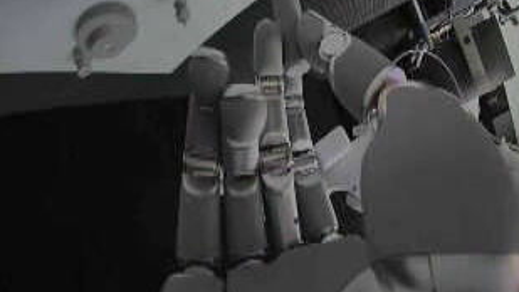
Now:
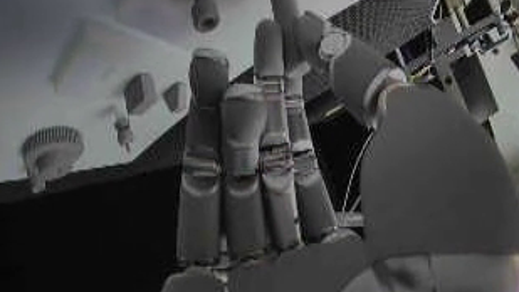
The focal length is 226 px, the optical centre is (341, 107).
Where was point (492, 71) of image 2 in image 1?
[511, 39]
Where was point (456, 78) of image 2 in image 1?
[474, 37]
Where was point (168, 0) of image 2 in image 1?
out of view
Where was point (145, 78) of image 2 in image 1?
out of view
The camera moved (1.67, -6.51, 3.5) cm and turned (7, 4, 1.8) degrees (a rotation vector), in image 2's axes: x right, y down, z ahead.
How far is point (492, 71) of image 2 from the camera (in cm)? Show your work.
Same point in image 1: (511, 39)
Lens distortion: too large to triangulate
Depth by eye ≈ 298.4 cm
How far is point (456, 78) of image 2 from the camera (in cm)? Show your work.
Same point in image 1: (474, 37)
Lens distortion: too large to triangulate
Depth by eye ≈ 119.7 cm
